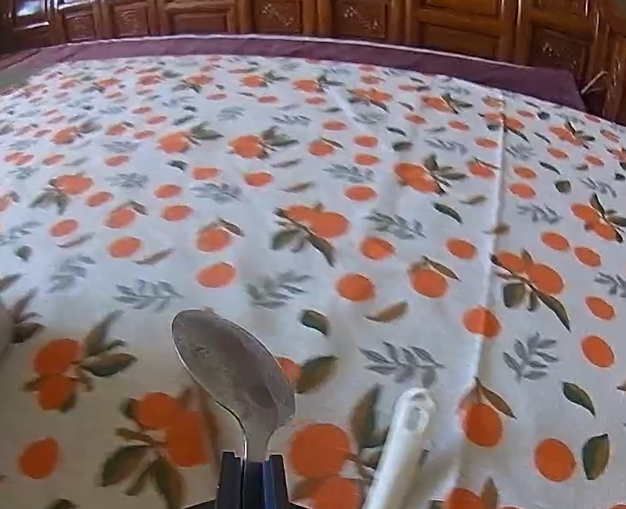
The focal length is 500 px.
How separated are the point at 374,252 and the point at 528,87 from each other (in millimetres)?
824

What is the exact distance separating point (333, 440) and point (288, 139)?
0.935 ft

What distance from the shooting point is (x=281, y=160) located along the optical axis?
1.262 feet

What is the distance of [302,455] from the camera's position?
0.187 m

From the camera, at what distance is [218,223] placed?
316 mm

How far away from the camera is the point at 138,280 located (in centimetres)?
27.2

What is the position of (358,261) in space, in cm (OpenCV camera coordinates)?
(2.6, 0.4, 28.5)

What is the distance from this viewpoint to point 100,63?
69.4cm

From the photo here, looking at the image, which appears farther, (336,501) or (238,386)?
(336,501)

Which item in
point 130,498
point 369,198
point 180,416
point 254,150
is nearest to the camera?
point 130,498

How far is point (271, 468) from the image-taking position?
0.107m

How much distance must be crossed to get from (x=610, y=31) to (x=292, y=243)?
0.957 m

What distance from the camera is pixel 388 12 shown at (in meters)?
1.126

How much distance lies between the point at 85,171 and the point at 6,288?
149 mm

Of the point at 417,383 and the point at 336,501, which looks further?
the point at 417,383

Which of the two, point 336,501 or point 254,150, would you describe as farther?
point 254,150

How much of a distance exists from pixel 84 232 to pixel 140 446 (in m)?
0.181

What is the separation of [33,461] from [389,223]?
0.800 ft

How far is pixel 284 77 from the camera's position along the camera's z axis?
0.559 meters

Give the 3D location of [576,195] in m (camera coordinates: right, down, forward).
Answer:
(0.214, -0.056, 0.363)

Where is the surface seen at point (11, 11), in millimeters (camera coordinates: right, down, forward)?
(-1088, -1002, 1491)

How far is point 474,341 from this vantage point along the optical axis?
0.779 feet

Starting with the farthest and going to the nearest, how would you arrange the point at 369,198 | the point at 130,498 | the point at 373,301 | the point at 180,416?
the point at 369,198, the point at 373,301, the point at 180,416, the point at 130,498
